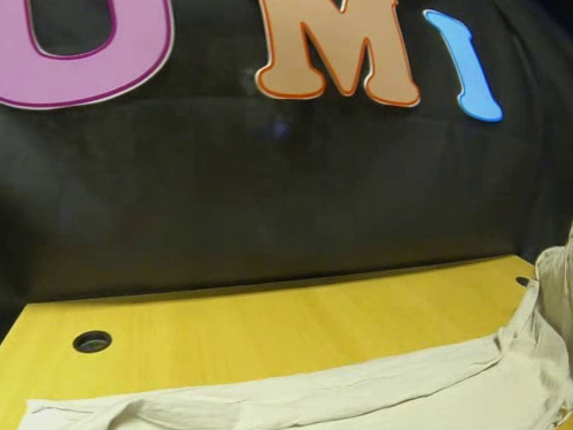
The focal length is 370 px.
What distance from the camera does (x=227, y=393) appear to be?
32.5 cm

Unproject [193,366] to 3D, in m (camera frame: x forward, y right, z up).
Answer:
(0.377, -0.097, -0.195)

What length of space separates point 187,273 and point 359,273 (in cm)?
32.9

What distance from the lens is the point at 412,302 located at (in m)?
0.588

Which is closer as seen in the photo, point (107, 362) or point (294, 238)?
point (107, 362)

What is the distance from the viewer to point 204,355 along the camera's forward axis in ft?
1.311

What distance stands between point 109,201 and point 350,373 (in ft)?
1.277

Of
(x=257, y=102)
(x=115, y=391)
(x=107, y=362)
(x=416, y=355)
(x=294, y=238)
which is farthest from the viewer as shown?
(x=294, y=238)

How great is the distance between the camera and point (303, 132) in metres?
0.529

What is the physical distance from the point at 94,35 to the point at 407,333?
59.1 centimetres

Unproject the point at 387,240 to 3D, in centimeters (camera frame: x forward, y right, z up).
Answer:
(66.4, 18.9, -4.3)

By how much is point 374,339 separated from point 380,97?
1.319ft

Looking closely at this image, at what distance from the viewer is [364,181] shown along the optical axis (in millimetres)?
599

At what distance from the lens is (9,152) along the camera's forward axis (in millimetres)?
365

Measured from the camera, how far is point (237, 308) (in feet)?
1.761

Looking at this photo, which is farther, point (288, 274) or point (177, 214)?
point (288, 274)

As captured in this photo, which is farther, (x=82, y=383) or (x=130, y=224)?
(x=130, y=224)

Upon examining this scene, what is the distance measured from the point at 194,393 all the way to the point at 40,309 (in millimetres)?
356

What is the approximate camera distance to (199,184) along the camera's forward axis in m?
0.496

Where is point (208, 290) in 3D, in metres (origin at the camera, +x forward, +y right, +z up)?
(0.587, -0.128, -0.141)

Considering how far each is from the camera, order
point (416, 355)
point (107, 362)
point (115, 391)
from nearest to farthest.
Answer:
point (115, 391), point (107, 362), point (416, 355)

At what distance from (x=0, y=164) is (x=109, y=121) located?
0.159m

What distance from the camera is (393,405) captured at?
0.321 meters
